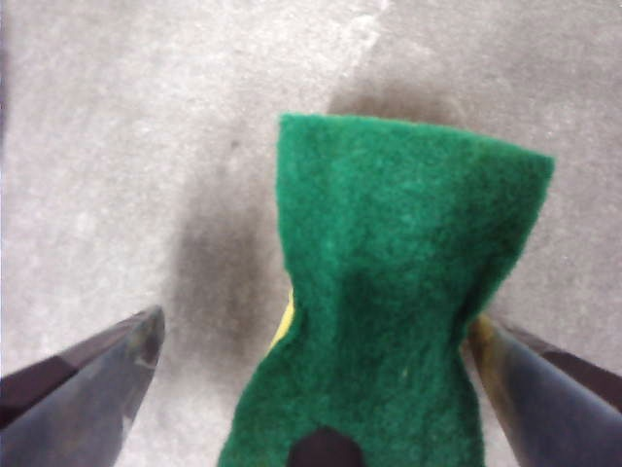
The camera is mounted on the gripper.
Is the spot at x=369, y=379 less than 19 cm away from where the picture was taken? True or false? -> True.
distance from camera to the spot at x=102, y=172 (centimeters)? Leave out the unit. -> 14.7
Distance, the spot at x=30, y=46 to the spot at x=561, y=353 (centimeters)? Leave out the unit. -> 18.7
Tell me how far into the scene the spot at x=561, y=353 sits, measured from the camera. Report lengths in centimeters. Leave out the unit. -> 10.2
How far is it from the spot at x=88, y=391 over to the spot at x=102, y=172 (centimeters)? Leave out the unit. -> 8.0
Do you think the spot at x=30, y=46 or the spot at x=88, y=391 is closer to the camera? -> spot at x=88, y=391
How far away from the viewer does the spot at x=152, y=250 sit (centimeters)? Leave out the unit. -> 14.6
